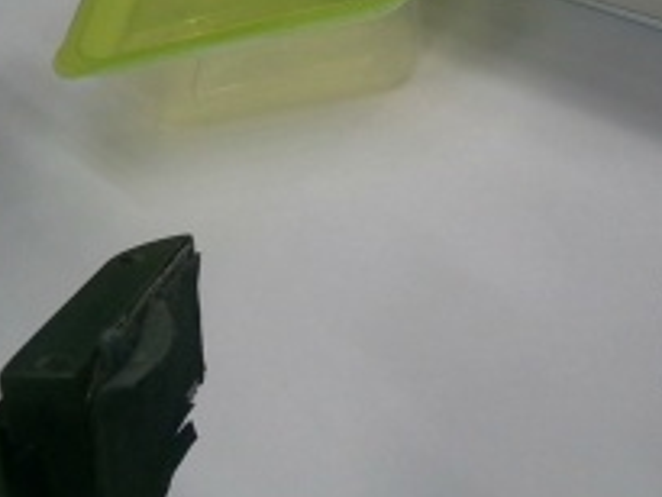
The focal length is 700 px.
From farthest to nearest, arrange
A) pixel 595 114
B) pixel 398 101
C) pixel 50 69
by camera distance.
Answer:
pixel 50 69 → pixel 398 101 → pixel 595 114

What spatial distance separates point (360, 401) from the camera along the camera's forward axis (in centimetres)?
21.6

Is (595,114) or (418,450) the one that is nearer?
(418,450)

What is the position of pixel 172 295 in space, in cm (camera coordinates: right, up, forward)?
(-2.0, -0.6, 9.2)

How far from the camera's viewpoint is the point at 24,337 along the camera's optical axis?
0.903ft

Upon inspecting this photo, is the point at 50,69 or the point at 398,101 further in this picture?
the point at 50,69

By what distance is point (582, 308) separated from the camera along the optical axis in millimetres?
209

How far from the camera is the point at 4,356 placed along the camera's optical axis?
273 mm

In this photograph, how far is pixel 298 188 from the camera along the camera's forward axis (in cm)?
27.4

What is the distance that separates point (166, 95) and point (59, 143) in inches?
2.17

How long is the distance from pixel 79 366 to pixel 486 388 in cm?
15.5

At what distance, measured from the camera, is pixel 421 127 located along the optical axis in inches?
10.69

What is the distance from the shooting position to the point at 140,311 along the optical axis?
83 mm

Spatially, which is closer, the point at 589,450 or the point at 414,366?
the point at 589,450

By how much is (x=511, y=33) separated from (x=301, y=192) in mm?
109

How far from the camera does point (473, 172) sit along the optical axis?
25.1 cm

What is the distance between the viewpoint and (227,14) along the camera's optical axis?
287 millimetres

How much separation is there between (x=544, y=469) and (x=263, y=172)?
0.158 m

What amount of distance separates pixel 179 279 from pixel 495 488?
130mm

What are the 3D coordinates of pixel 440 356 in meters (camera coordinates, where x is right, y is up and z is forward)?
(0.034, -0.033, 0.216)

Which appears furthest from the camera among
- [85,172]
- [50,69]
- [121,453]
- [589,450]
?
[50,69]

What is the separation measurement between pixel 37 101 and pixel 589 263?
28.4 cm

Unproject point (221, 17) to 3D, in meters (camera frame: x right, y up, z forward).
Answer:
(-0.044, 0.093, 0.286)
